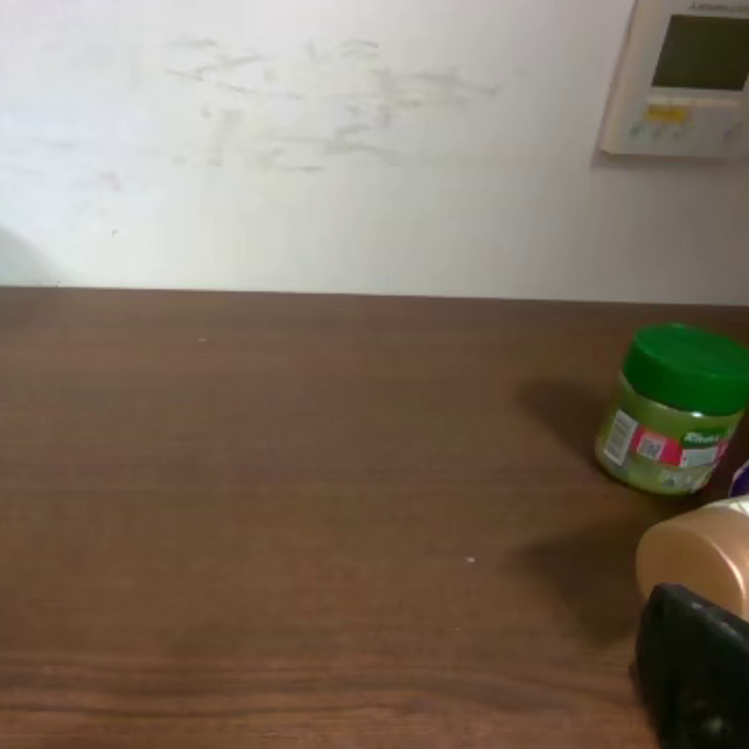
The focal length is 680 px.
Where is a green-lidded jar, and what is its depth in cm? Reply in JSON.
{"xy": [691, 373], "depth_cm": 35.1}
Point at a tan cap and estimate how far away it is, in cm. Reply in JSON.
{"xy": [708, 550], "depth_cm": 24.4}
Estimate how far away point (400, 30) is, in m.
0.528
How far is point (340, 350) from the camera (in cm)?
53.1
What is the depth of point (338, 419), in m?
0.446
